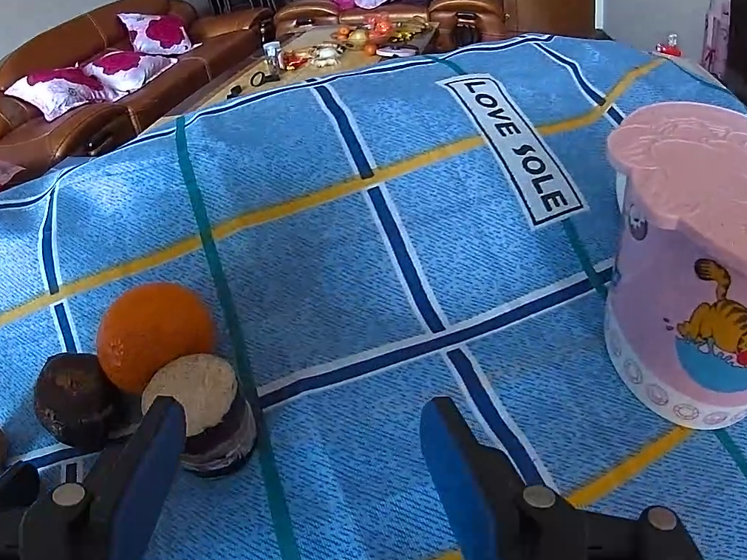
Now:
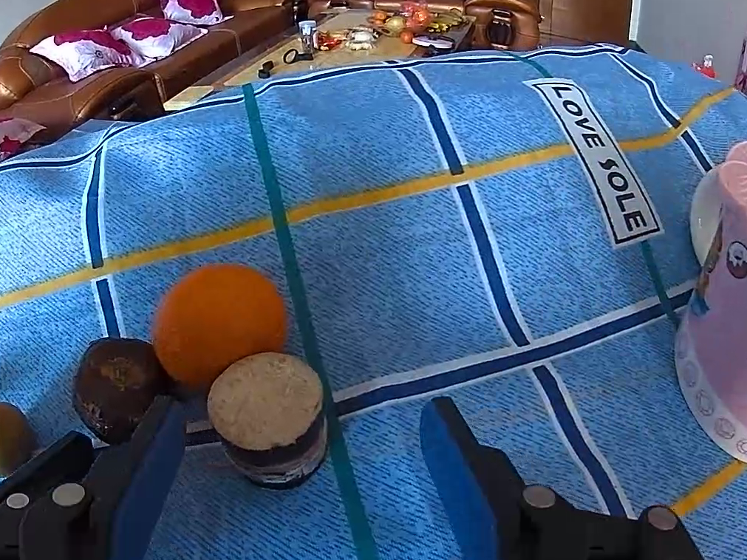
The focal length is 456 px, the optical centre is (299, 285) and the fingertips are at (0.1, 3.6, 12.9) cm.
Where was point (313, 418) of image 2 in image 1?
[234, 411]
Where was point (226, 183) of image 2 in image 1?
[159, 209]
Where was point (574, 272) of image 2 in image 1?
[491, 258]
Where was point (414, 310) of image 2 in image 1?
[331, 307]
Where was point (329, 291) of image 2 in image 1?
[253, 297]
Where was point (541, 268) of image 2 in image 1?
[456, 257]
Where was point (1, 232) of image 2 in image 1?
out of view
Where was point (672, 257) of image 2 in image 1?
[600, 232]
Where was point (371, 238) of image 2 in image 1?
[288, 246]
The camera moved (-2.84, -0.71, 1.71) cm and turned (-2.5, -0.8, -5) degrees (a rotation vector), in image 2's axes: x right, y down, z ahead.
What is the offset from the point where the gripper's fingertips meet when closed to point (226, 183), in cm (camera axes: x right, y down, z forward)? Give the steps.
Same point in image 1: (159, 209)
Lens distortion: too large to triangulate
Depth by eye ≈ 18.7 cm
Right of the camera ≈ -3.1 cm
Down from the camera ≈ -4.3 cm
From the fingertips = (right, down, depth) − fingertips = (-3.1, -4.3, 18.7) − (0.1, 3.6, 12.9) = (-3.2, -7.9, 5.8) cm
Between the fingers? no
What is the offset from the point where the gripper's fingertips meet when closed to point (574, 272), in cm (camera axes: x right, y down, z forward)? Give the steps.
Same point in image 1: (491, 258)
Lens distortion: too large to triangulate
Depth by eye ≈ 16.5 cm
Right of the camera ≈ 11.4 cm
Down from the camera ≈ -0.5 cm
From the fingertips = (right, down, depth) − fingertips = (11.4, -0.5, 16.5) − (0.1, 3.6, 12.9) = (11.3, -4.1, 3.6) cm
Between the fingers? no
